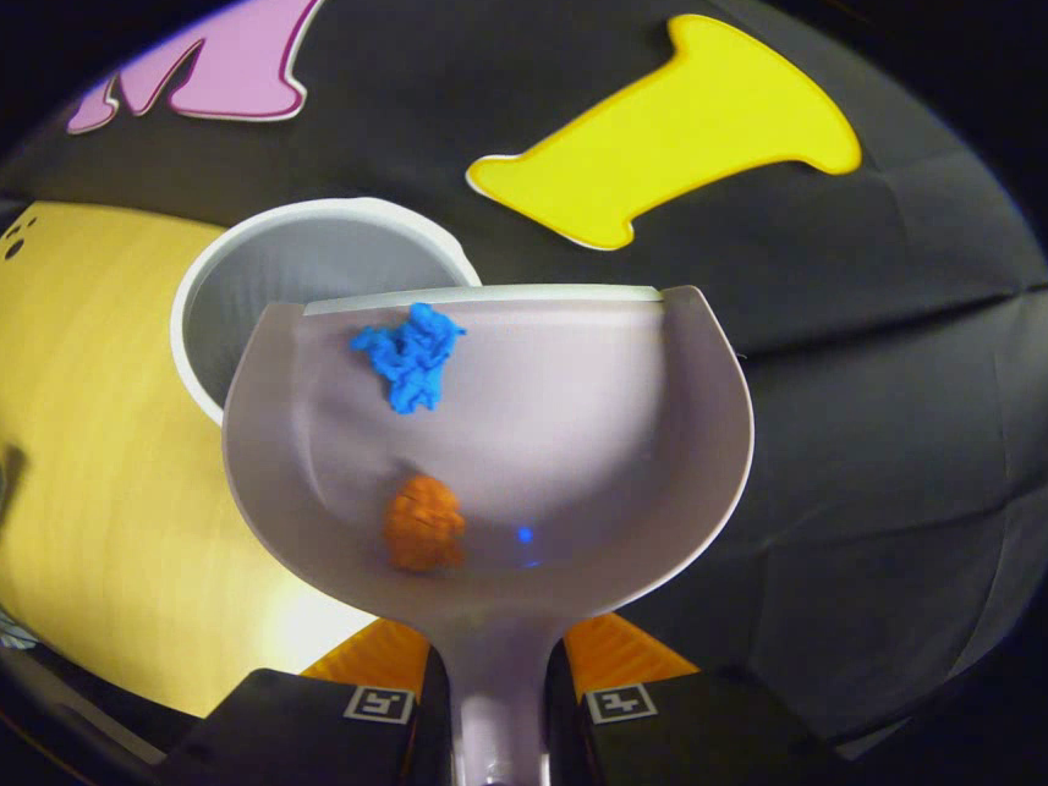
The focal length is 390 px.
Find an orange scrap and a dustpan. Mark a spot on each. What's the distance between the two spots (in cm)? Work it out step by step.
Orange scrap: at (424, 523), depth ≈ 15.0 cm
Dustpan: at (494, 461), depth ≈ 16.3 cm
Difference across the image ≈ 3.9 cm
Depth difference = 16.3 − 15.0 = 1.3 cm
Distance = √(difference across the image² + depth difference²) = √(3.9² + 1.3²) = 4.1 cm
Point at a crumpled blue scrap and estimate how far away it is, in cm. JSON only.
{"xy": [410, 353], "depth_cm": 16.3}
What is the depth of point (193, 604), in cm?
33.5
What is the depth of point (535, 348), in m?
0.168
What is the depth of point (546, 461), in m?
0.164
